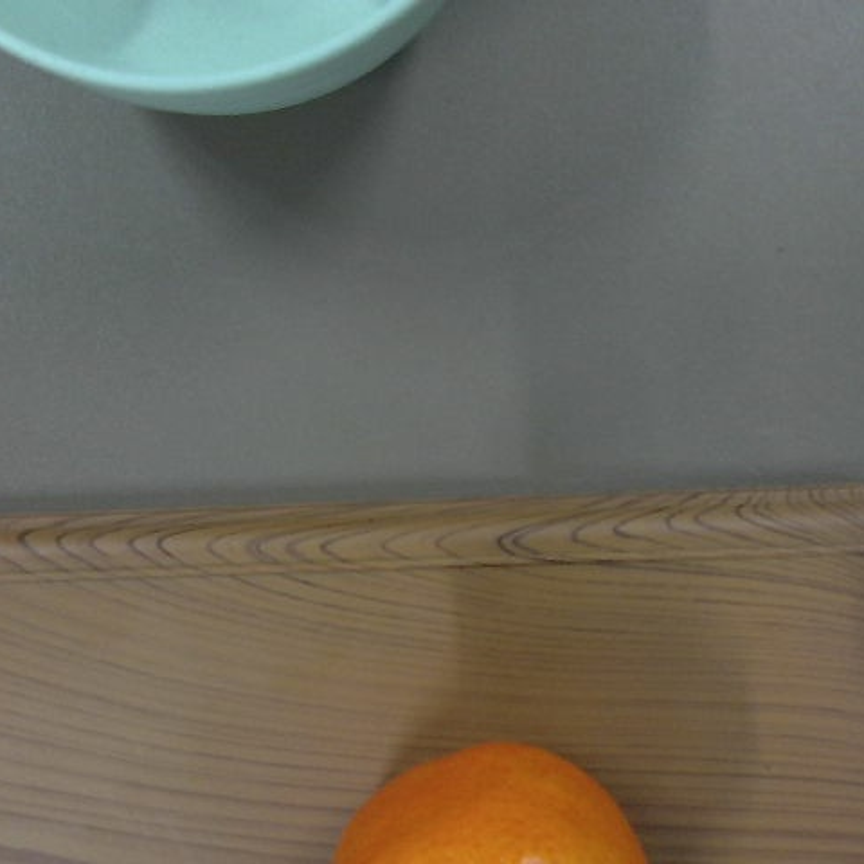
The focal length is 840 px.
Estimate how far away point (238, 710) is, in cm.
19.6
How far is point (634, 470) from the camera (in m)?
0.209
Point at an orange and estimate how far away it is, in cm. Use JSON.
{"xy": [497, 801], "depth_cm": 16.0}
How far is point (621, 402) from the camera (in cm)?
21.0
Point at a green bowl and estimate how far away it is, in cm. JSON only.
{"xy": [173, 54], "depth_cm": 20.2}
